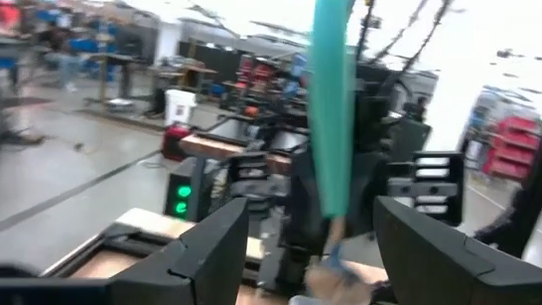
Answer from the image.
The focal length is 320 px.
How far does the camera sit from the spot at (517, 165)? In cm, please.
Roughly 528.4 cm
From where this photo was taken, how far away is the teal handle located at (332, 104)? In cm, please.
Roughly 15.5 cm
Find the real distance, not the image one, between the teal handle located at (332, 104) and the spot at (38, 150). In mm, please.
Roughly 4193 mm
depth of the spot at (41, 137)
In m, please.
Roughly 3.813 m
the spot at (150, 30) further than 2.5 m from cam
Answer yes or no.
Yes
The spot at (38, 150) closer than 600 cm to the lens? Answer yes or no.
Yes
